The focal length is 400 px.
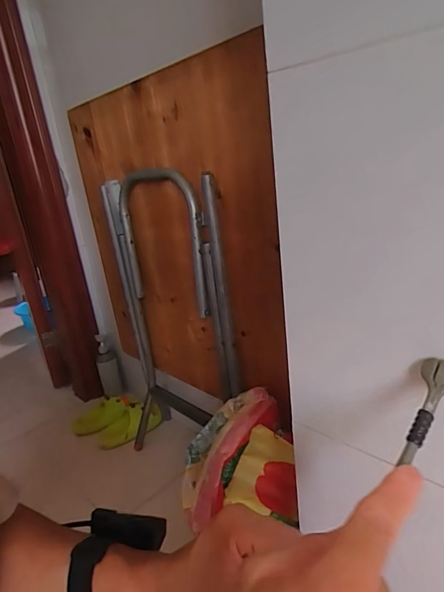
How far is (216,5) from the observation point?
533mm

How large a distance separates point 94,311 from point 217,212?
823 millimetres

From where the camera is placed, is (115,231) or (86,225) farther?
(86,225)

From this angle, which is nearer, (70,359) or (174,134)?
(174,134)

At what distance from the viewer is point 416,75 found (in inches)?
11.57

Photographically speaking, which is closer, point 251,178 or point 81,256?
point 251,178

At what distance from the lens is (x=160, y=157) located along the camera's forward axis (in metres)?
0.897

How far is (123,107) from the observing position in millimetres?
900

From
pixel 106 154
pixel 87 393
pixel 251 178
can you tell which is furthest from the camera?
pixel 87 393

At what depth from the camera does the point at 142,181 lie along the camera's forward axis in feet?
3.018

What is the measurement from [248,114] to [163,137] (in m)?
0.271

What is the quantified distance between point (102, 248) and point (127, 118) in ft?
1.523

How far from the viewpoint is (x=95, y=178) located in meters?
1.071

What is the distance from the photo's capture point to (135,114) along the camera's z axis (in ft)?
2.891

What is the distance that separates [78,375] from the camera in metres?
1.538

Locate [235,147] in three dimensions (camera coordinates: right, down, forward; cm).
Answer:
(2.5, -26.2, 70.4)

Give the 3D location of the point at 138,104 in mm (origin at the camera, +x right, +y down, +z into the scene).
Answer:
(-181, -413, 860)

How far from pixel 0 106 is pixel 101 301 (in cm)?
70.9

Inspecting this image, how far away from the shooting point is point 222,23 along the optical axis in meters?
0.584

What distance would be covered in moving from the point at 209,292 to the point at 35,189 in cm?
87.3

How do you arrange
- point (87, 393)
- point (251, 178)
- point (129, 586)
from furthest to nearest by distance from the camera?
1. point (87, 393)
2. point (251, 178)
3. point (129, 586)

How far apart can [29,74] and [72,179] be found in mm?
320

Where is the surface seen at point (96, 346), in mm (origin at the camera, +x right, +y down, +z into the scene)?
(-459, 184, 1460)
